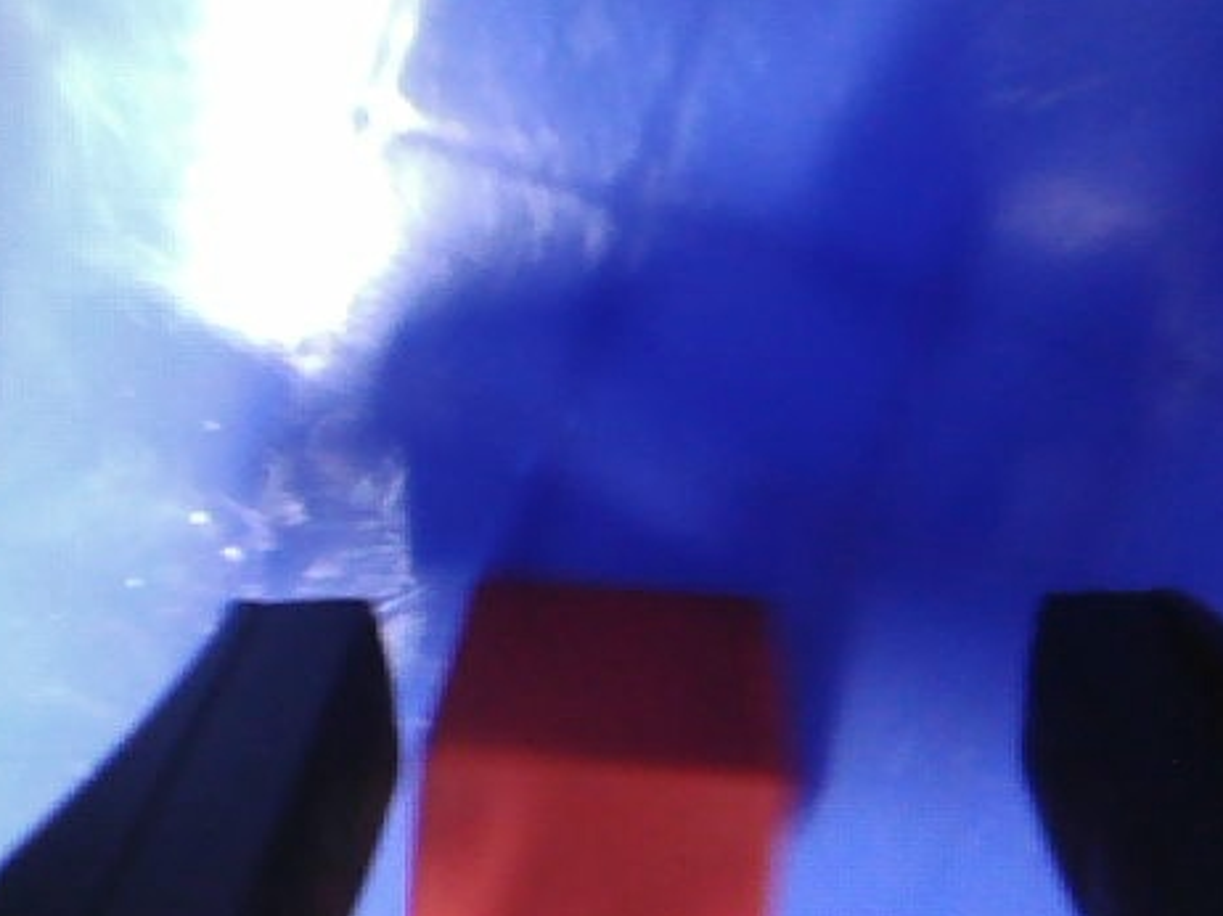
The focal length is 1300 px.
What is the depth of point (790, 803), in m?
0.161
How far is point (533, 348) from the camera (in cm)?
15.3
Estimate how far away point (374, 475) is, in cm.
15.5
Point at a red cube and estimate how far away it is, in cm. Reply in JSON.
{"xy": [602, 790], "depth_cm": 11.6}
